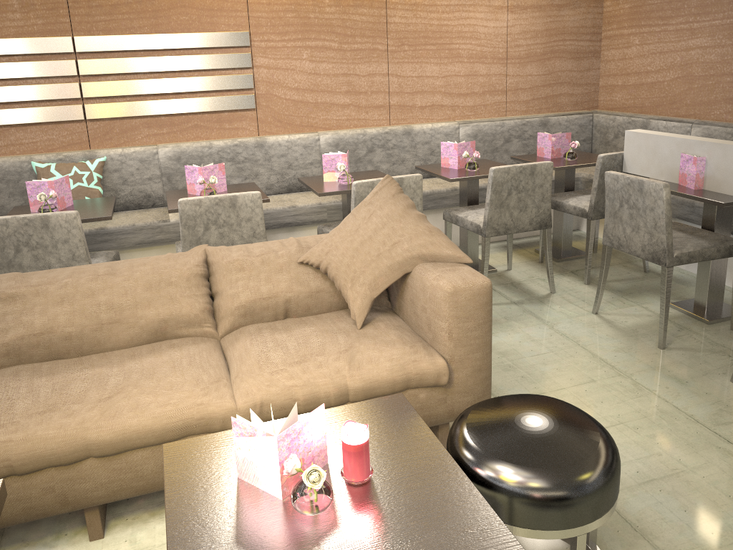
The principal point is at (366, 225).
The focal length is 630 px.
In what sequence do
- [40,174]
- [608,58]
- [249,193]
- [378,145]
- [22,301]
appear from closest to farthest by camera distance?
1. [22,301]
2. [249,193]
3. [40,174]
4. [378,145]
5. [608,58]

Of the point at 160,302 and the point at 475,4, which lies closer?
the point at 160,302

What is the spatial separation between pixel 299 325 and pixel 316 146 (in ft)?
7.22

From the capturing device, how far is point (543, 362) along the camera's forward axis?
2809 mm

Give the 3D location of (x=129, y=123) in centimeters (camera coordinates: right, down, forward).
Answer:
(-152, -65, 407)

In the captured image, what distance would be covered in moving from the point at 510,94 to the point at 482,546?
4.10m

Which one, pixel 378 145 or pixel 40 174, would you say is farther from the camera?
pixel 378 145

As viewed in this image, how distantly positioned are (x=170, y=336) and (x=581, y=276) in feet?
8.42

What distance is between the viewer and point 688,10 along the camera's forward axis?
4208mm

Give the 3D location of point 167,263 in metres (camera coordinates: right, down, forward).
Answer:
(-0.72, 0.14, 2.30)

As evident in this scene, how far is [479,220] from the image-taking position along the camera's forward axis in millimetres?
3463

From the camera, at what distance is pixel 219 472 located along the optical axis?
1490 mm

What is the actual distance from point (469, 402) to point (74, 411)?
4.04 ft

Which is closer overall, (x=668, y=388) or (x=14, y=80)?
(x=668, y=388)

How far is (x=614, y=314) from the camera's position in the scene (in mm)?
3278

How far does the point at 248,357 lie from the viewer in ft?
6.84

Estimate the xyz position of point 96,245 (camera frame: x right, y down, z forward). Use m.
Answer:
(-1.55, 0.12, 3.63)

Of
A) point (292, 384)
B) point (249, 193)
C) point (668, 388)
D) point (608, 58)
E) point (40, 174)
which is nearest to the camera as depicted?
point (292, 384)

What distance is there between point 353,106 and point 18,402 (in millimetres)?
3127

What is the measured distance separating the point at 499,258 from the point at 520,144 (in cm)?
107

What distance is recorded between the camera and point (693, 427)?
2.28 metres

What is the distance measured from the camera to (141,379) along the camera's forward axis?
6.48ft

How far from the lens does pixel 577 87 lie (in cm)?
507
